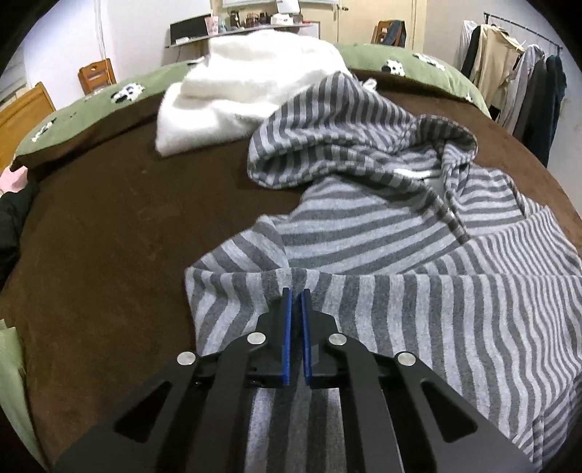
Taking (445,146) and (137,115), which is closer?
(445,146)

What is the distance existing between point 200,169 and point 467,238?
12.24 inches

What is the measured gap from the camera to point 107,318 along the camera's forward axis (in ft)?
0.459

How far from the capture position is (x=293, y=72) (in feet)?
0.954

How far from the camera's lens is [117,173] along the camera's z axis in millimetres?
291

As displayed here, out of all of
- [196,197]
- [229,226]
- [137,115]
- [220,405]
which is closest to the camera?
[220,405]

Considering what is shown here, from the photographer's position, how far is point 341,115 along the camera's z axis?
286 millimetres

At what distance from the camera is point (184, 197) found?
231mm

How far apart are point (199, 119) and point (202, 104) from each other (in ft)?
0.119

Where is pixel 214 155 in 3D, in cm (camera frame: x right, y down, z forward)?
(-10.7, -11.9, 28.1)

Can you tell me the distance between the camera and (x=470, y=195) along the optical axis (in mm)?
206

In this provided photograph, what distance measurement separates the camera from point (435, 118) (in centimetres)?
23.1

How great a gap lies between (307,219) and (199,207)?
0.121 metres

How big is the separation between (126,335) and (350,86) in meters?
0.398

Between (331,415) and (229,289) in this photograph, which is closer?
(331,415)

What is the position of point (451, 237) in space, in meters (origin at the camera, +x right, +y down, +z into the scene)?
(0.143, -0.004, 0.165)

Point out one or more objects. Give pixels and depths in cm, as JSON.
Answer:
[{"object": "brown bed cover", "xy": [108, 237], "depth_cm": 20.0}, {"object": "white fluffy garment", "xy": [247, 91], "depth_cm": 28.3}, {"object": "grey striped hoodie", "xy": [382, 226], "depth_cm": 18.0}]

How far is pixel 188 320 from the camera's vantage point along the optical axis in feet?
0.478
